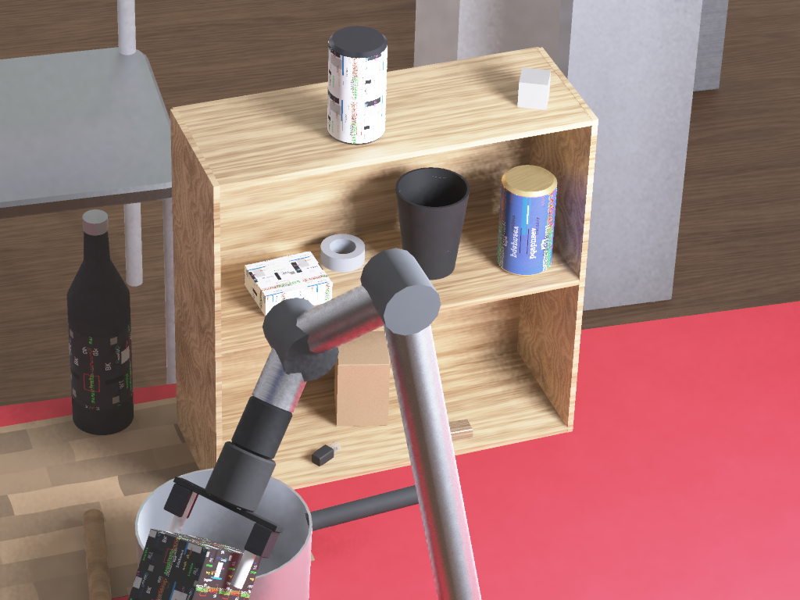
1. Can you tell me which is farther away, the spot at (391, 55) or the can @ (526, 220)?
the spot at (391, 55)
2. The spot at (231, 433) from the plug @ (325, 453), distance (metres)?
0.13 meters
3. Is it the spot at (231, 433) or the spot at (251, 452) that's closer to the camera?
the spot at (251, 452)
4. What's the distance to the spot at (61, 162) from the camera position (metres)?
4.36 meters
